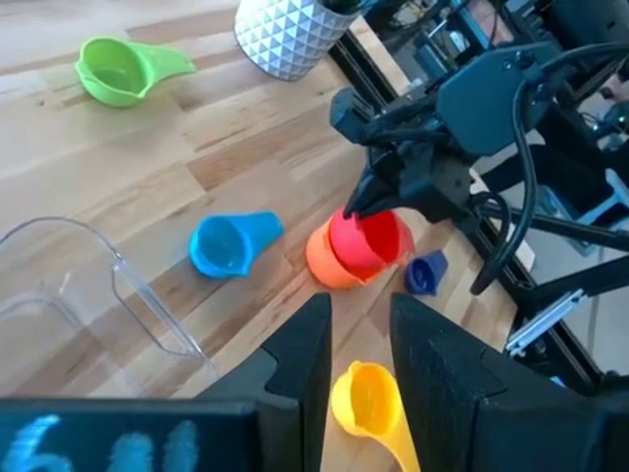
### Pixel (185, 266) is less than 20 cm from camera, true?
No

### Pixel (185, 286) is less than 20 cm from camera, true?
No

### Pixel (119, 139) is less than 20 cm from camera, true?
No

